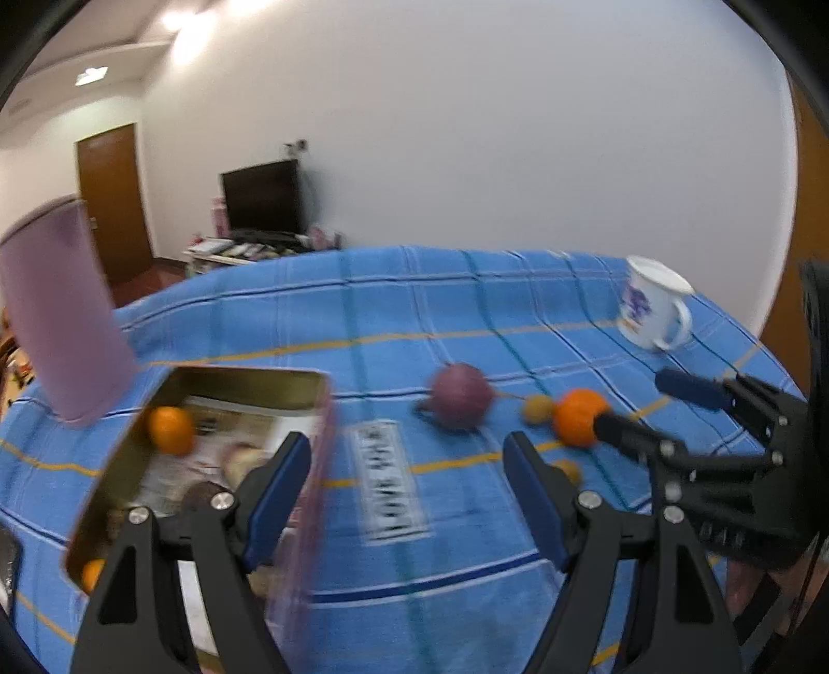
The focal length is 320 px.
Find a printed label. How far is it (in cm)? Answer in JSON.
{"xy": [394, 482], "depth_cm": 19.4}
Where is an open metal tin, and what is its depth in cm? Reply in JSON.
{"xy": [249, 371], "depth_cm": 21.6}
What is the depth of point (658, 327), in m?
0.302
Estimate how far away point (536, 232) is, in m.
1.171
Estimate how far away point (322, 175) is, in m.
1.494
